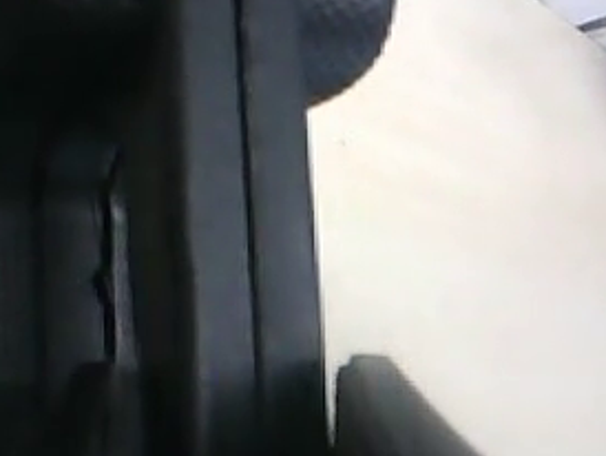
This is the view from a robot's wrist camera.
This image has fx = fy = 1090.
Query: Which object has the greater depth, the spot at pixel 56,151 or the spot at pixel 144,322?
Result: the spot at pixel 56,151
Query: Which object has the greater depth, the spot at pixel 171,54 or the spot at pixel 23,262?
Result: the spot at pixel 23,262
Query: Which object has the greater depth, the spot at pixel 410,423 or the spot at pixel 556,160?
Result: the spot at pixel 556,160
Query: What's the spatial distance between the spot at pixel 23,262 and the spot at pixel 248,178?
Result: about 3.6 cm
